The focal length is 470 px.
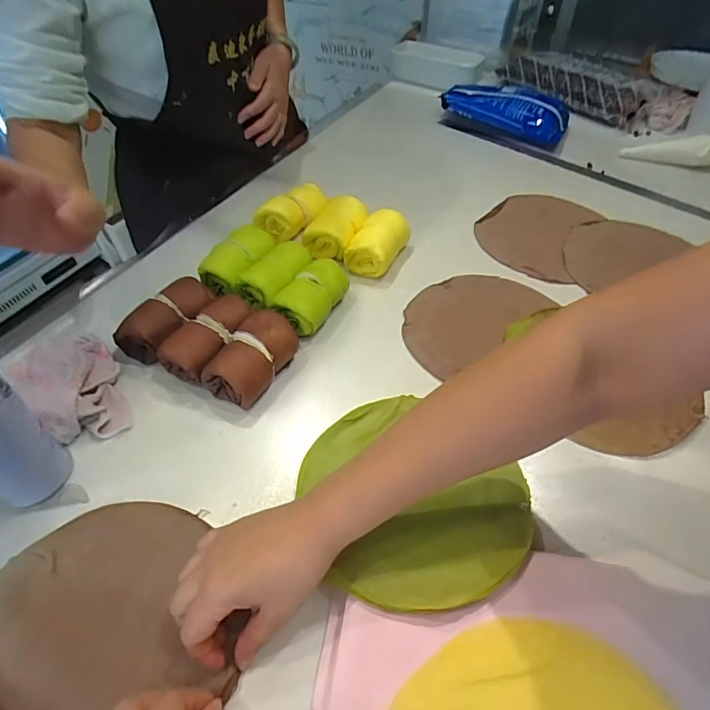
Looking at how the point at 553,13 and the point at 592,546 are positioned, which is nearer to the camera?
the point at 592,546

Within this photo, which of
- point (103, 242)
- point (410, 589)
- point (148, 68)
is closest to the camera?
point (410, 589)

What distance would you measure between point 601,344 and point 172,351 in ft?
1.317

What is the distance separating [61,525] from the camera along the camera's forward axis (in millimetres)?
428

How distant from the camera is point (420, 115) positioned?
97.2 cm

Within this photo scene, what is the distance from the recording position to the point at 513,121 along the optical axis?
35.28 inches

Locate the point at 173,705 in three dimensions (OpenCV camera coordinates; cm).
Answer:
(-11.4, 22.0, 29.3)

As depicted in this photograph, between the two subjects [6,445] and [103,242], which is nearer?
[6,445]

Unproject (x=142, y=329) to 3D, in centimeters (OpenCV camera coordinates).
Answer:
(-23.1, -2.8, 50.9)

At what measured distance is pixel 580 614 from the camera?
35.4cm

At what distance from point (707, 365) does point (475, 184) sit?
69.5cm

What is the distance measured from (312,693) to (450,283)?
1.585 ft

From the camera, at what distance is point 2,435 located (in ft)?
1.237

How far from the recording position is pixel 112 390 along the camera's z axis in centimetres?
51.2

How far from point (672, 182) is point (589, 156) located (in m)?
0.149

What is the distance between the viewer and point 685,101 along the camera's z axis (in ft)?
3.223

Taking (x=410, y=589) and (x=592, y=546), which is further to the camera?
(x=592, y=546)

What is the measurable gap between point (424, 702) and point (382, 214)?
54.9cm

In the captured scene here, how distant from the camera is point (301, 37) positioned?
1.553 metres

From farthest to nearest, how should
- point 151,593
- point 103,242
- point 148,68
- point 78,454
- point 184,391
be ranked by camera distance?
point 103,242
point 148,68
point 184,391
point 78,454
point 151,593

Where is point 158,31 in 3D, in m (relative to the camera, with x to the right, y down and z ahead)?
(-0.237, -0.391, 0.566)

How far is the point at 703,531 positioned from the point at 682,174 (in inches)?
27.56

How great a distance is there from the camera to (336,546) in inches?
13.08
